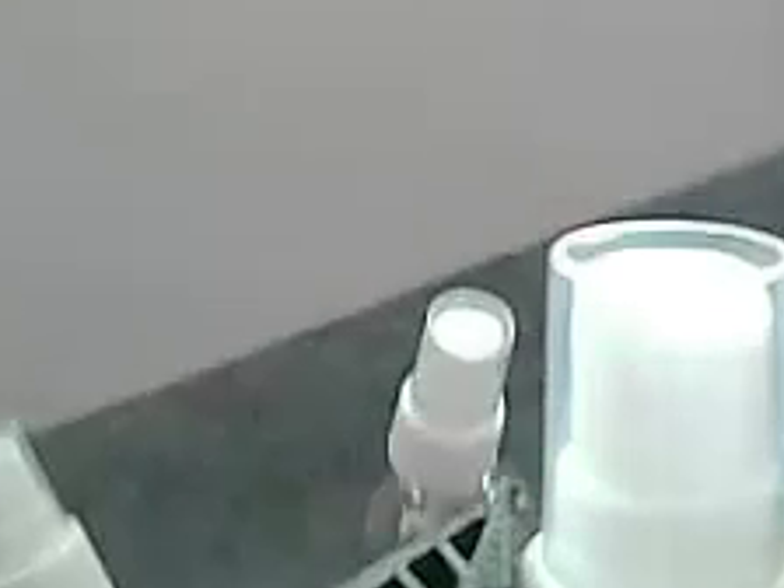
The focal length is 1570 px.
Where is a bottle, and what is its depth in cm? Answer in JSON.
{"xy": [442, 446], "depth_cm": 31.6}
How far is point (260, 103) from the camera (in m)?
0.49
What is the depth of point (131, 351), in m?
0.51
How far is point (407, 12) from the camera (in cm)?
50.2
